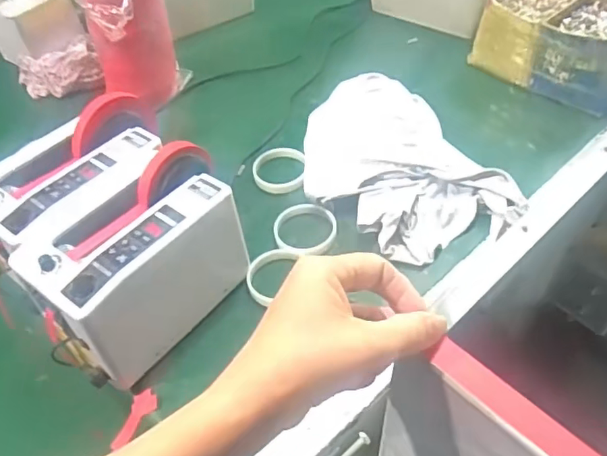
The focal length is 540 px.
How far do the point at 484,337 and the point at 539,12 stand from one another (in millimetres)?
613

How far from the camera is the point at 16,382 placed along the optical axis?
5.717 feet

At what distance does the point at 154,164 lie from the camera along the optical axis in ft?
2.012

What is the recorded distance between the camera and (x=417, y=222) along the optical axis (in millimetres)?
705

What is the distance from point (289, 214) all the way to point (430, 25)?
53.2 centimetres

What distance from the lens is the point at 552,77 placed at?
0.872 m

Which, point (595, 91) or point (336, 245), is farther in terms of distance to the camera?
point (595, 91)

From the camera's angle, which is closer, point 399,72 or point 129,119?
point 129,119

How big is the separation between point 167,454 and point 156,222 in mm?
372

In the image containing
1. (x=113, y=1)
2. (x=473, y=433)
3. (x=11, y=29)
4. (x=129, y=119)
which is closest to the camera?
(x=473, y=433)

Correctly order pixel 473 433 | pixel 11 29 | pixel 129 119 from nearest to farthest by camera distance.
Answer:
pixel 473 433 → pixel 129 119 → pixel 11 29

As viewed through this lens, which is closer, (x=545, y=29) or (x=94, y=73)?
(x=545, y=29)

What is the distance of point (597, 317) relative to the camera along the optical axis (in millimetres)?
523

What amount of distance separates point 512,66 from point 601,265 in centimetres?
52.8

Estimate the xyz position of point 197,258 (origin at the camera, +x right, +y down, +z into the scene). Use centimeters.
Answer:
(-11.6, 3.4, 59.6)

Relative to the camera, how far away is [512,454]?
0.809 ft

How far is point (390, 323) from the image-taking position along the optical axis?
0.248 m

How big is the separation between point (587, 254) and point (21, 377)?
1.776 meters

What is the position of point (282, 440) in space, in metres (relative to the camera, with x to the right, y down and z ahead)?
(-0.021, 0.216, 0.553)

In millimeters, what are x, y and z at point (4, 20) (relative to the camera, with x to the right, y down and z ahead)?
(-573, -397, 1038)

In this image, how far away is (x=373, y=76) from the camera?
0.886m

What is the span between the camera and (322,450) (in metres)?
0.539

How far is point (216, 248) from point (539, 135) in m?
0.589
